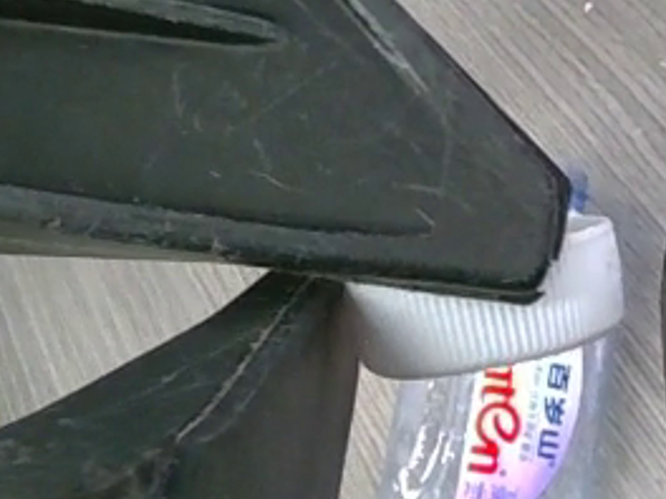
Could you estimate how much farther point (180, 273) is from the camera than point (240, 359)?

32.7 cm

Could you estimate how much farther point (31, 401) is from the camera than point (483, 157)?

35.6 cm

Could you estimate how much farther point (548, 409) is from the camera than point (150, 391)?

17.4 cm

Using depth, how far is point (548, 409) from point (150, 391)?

18.9 cm

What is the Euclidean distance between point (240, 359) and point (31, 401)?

38.2 cm

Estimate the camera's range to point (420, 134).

11.0 cm

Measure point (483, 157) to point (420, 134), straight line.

0.7 cm

